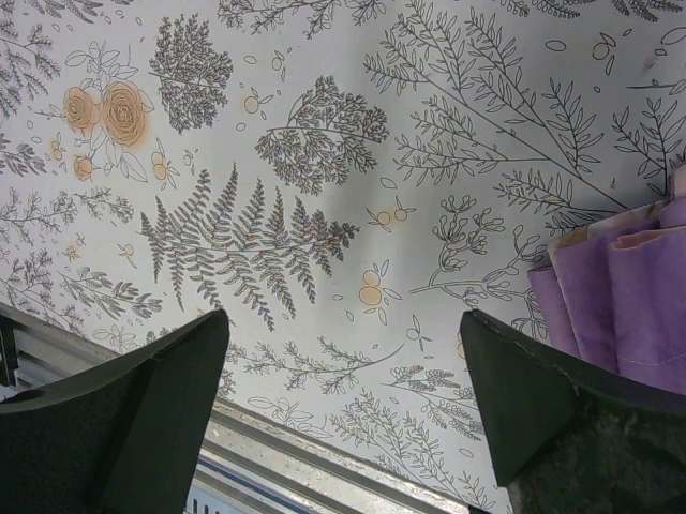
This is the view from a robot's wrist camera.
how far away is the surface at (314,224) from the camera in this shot 0.230 m
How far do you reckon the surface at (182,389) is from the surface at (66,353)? 0.320 m
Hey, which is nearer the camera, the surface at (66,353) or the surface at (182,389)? the surface at (182,389)
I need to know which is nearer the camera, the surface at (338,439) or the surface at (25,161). the surface at (338,439)
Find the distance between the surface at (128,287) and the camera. 0.303 m
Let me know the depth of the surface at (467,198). 0.195 m
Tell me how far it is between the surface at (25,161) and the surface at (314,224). 0.247 m
